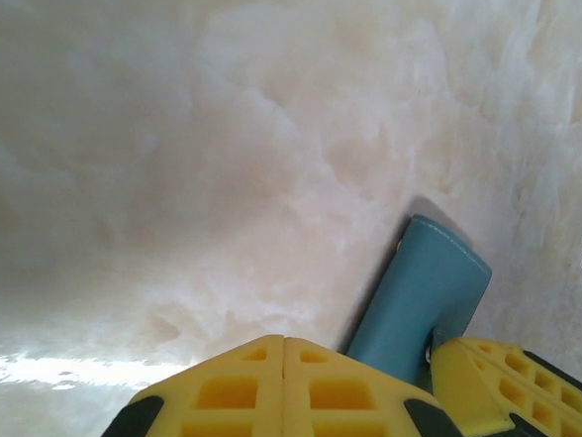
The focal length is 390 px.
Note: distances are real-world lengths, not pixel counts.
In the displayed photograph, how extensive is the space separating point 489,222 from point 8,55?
0.236 m

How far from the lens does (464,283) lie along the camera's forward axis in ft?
0.639

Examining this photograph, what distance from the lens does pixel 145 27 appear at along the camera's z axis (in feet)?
0.307

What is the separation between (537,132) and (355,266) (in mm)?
165

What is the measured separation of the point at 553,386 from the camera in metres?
0.167

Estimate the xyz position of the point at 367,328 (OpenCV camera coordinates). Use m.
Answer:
(0.033, 0.047, 0.169)

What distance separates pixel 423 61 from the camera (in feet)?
0.526

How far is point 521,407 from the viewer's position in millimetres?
154

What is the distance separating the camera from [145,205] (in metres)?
0.104

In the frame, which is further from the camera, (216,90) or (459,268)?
(459,268)

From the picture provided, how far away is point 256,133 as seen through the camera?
12.0 centimetres

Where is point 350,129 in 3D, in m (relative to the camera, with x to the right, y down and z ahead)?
(0.022, -0.033, 0.144)

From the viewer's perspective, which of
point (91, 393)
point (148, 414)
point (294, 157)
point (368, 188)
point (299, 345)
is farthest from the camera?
point (368, 188)

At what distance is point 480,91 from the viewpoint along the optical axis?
192 mm

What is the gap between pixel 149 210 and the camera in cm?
10.5

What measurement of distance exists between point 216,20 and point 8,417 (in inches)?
4.57

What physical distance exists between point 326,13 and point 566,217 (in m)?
0.289

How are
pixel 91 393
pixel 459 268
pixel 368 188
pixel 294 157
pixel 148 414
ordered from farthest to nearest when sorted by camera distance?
pixel 459 268
pixel 368 188
pixel 294 157
pixel 91 393
pixel 148 414

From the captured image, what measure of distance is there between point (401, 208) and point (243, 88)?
94mm

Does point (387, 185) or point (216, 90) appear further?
point (387, 185)

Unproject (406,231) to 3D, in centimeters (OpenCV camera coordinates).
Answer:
(5.3, 0.6, 18.0)

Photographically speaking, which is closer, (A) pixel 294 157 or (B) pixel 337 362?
(B) pixel 337 362

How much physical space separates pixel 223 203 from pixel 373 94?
73mm
